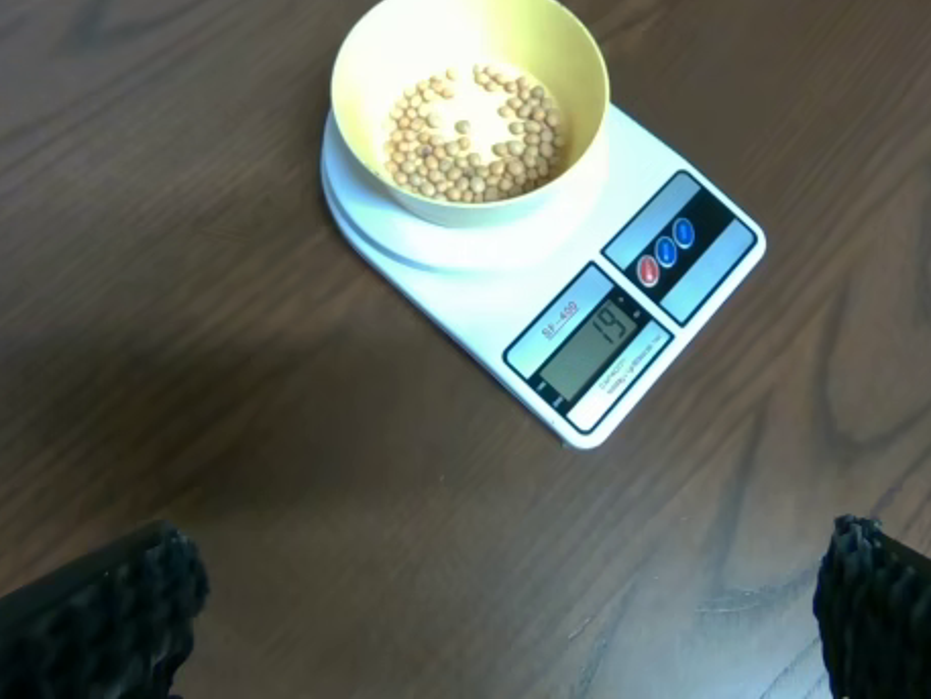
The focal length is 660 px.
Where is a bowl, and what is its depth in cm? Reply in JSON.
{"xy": [459, 23], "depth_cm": 31.7}
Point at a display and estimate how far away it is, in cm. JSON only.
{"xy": [608, 329], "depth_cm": 31.8}
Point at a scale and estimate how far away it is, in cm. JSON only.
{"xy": [573, 292], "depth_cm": 32.0}
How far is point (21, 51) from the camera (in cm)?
37.9
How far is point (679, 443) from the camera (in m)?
0.319
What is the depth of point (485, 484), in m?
0.309
